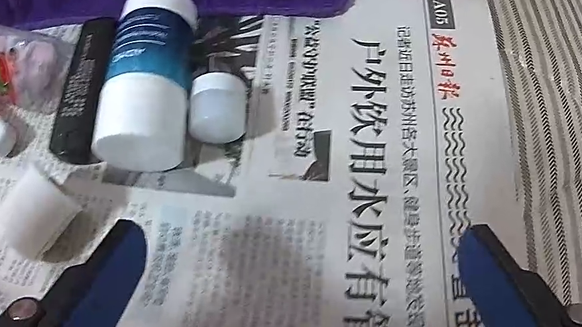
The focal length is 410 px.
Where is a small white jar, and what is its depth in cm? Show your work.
Position in the image: (217, 107)
Edges: (216, 144), (220, 72)
Span in pixels = sqrt((220 - 216)**2 + (144 - 72)**2) = 72 px
Actual span ~ 2.9 cm
Distance = focal length * actual span / span in pixels = 410 * 2.9 / 72 = 16.5 cm
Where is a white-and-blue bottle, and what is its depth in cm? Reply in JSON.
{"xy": [147, 80], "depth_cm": 14.5}
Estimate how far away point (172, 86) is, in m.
0.151
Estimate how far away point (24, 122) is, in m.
0.173
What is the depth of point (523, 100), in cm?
17.9
